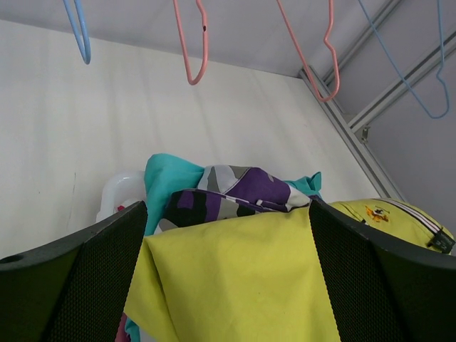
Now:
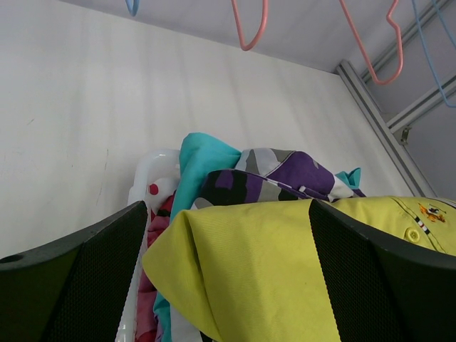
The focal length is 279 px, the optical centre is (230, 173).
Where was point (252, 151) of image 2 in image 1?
[213, 168]
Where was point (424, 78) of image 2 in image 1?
[379, 80]
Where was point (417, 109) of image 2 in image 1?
[374, 110]
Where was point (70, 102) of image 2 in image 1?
[33, 129]
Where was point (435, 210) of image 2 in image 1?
[380, 211]
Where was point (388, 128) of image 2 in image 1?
[350, 128]
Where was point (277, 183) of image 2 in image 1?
[235, 199]
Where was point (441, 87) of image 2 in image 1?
[392, 89]
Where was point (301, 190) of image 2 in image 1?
[258, 204]
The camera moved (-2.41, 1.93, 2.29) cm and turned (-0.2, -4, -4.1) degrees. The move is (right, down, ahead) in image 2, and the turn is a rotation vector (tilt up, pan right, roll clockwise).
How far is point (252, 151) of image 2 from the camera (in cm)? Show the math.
In image 1: (213, 168)
Lens distortion: small
With the camera's turn undone = (213, 168) rotated by (0.2, 4, 4.1) degrees = (233, 167)
Shift in x = 233 - 252 = -19 px
Pixels from centre = 233 - 230 = 3 px
Depth = (focal length · move right - pixels from centre · move ahead) / shift = (279 · (-2.41) - 3 · 2.29) / (-19) = (-672.39 - 6.87) / (-19) = -679.26 / (-19) = 35.8 cm
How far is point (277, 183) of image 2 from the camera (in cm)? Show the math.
In image 1: (235, 199)
Lens distortion: small
With the camera's turn undone = (235, 199) rotated by (0.2, 4, 4.1) degrees = (253, 199)
Shift in x = 253 - 277 = -24 px
Pixels from centre = 253 - 230 = 23 px
Depth = (focal length · move right - pixels from centre · move ahead) / shift = (279 · (-2.41) - 23 · 2.29) / (-24) = (-672.39 - 52.67) / (-24) = -725.06 / (-24) = 30.2 cm
